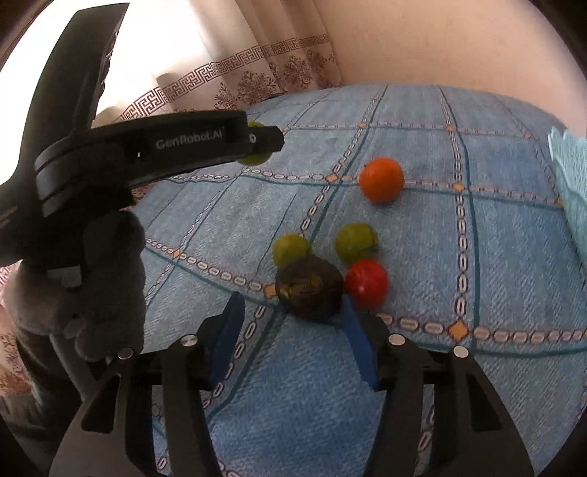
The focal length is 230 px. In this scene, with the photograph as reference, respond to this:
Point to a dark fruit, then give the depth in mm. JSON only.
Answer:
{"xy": [309, 288], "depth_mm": 120}

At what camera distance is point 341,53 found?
834 millimetres

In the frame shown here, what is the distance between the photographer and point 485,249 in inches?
4.54

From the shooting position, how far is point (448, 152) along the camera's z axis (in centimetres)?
18.8

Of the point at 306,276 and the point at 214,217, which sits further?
the point at 214,217

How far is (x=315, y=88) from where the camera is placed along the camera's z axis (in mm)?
731

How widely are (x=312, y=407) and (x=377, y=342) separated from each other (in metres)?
0.063

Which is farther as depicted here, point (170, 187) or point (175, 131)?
point (170, 187)

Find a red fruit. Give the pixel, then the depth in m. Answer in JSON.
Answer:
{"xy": [367, 283], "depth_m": 0.116}

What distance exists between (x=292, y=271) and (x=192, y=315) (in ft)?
0.332

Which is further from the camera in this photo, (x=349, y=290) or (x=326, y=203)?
(x=326, y=203)

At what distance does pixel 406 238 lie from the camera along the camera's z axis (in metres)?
0.149

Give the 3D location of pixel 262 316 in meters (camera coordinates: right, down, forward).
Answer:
(-0.020, 0.052, 0.149)

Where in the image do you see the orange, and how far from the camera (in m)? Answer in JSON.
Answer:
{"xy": [382, 179], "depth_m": 0.157}

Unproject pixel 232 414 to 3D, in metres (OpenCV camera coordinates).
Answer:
(-0.037, 0.108, 0.106)

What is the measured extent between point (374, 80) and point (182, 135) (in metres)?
1.220

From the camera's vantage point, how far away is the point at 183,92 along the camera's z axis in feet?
1.468

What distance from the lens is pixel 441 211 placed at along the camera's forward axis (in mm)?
150

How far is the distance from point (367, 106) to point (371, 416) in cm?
40.8

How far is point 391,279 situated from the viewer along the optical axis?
0.134 meters
